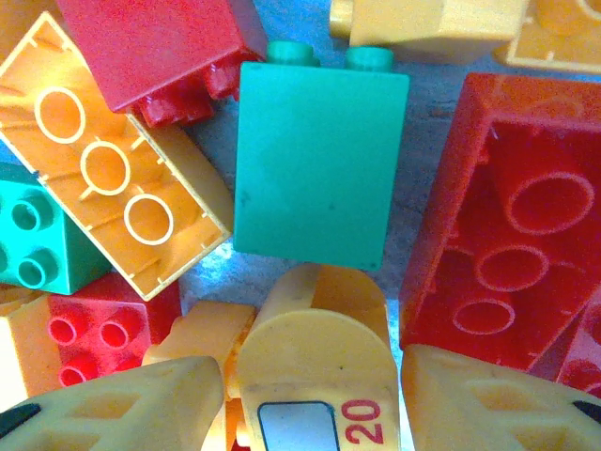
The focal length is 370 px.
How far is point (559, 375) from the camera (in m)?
0.09
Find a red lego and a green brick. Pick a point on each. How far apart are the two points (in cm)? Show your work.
Red lego: pixel (503, 270), depth ≈ 8.1 cm
Green brick: pixel (320, 131), depth ≈ 6.8 cm
Gap in the image plane ≈ 5.0 cm
Depth gap = 8.1 - 6.8 = 1.3 cm
Distance = sqrt(gap in the image plane^2 + depth gap^2) = sqrt(5.0^2 + 1.3^2) = 5.2 cm
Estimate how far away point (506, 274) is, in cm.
8.1
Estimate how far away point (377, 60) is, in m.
0.07
